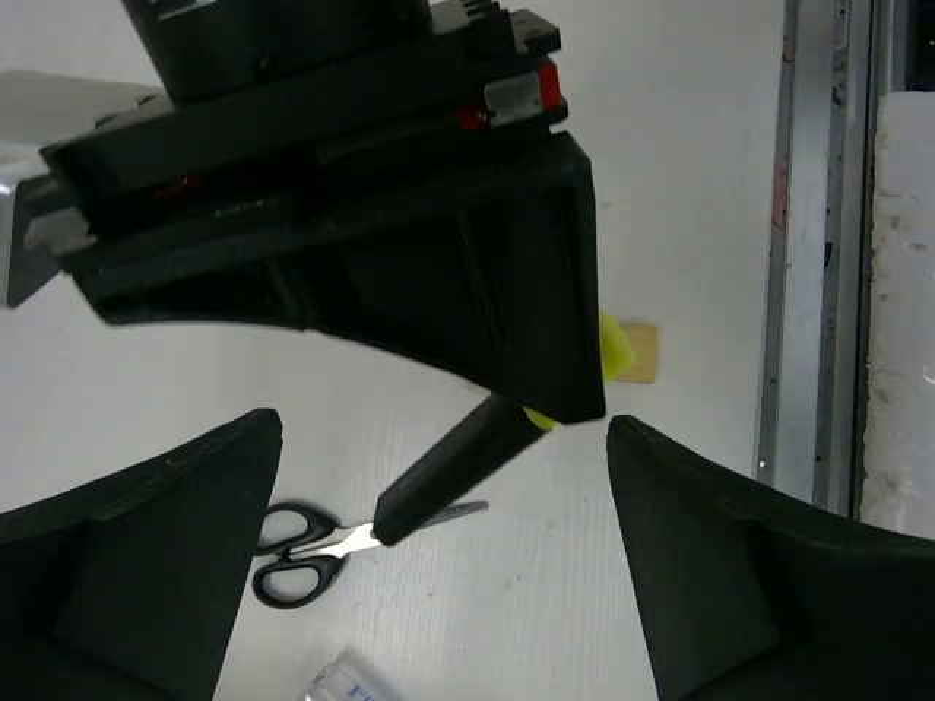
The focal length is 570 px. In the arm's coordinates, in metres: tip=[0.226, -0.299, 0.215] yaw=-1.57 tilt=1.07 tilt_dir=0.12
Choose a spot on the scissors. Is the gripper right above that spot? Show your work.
Scissors: at (323, 546)
Spot straight below the gripper: (461, 429)
Gap right in the picture ≈ -0.124 m
Gap up in the picture ≈ -0.063 m
Picture right, in the arm's axes = (cos(yaw), sin(yaw)) = (cos(-1.57), sin(-1.57)) = (0.001, -1.000)
Picture up, in the arm's axes = (-sin(yaw), cos(yaw)) = (1.000, 0.001)
Move = gap right × picture right + gap up × picture up = -0.124 × (0.001, -1.000) + (-0.063) × (1.000, 0.001) = (-0.063, 0.124) m
Target = tip + move = (0.226, -0.299) + (-0.063, 0.124) = (0.163, -0.175) m
Length of the move = √((-0.063)² + 0.124²) = 0.139 m
Lined up (within 0.02 m)? 0.139 ≥ 0.02, so no
